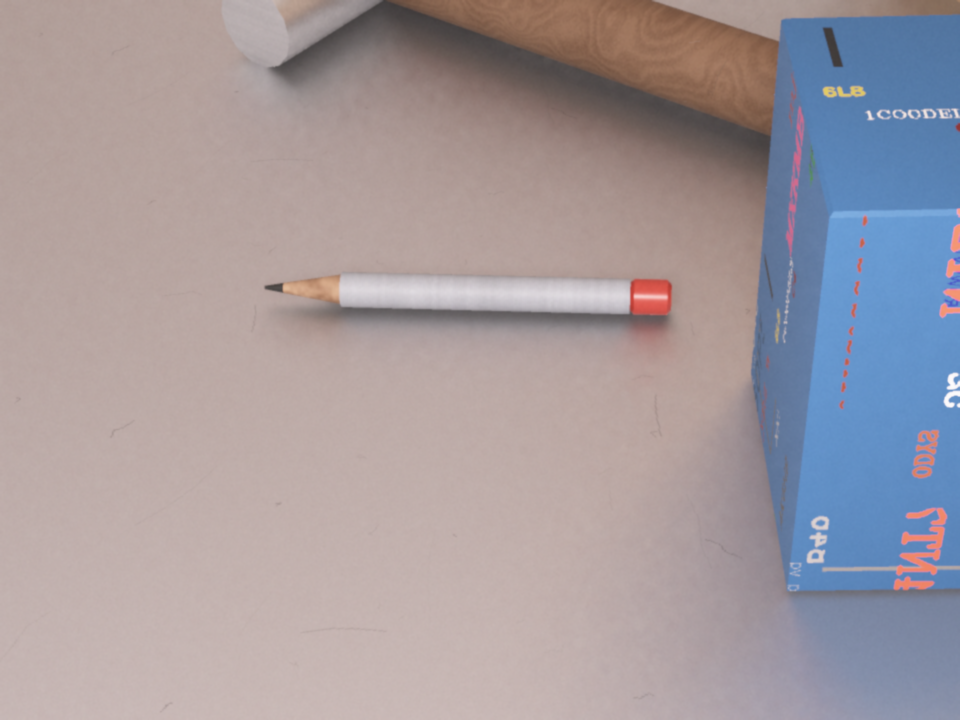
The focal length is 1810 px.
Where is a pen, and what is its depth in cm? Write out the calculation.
Pixel: (487, 292)
Edges: (264, 287), (671, 297)
Size in the image = sqrt((671 - 264)^2 + (297 - 287)^2) = 407 px
Real size ≈ 10.0 cm
Distance = focal length * real size / size in the image = 1810 * 10.0 / 407 = 44.5 cm
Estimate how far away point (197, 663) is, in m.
0.360
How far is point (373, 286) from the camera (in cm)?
44.2
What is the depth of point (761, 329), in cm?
40.3
